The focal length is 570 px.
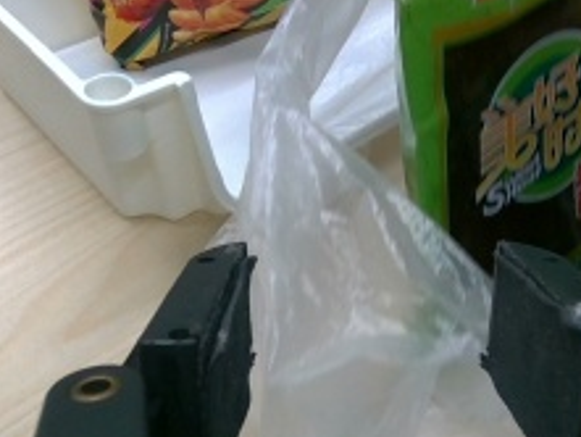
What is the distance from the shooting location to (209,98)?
32.5 centimetres

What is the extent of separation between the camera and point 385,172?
0.286 metres

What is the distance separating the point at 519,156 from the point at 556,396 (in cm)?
11.2

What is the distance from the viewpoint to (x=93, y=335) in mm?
222

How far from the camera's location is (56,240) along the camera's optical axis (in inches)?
10.01

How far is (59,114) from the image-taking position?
0.239m

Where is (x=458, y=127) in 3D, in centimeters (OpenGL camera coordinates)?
(4.8, 2.6, -16.0)

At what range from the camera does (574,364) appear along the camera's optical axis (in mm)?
71

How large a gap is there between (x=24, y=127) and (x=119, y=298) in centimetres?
12.7

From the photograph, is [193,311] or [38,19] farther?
[38,19]

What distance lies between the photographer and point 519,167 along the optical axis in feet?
0.572

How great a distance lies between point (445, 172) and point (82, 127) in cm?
13.3

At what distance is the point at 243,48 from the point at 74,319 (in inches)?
8.09

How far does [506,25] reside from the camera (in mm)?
150

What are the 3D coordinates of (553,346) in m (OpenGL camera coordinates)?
(0.037, -0.018, -0.077)

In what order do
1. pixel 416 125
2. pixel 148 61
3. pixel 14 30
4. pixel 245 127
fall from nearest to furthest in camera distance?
pixel 416 125 → pixel 14 30 → pixel 245 127 → pixel 148 61

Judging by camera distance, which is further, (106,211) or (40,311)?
(106,211)

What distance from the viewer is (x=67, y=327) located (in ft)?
0.736

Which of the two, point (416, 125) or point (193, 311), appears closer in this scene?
point (193, 311)

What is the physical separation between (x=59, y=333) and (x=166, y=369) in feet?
0.561

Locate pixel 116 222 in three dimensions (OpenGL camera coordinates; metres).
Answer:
(-0.078, -0.002, -0.262)

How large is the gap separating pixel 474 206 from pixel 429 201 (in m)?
0.017

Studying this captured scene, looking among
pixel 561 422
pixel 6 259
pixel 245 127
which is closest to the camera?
pixel 561 422
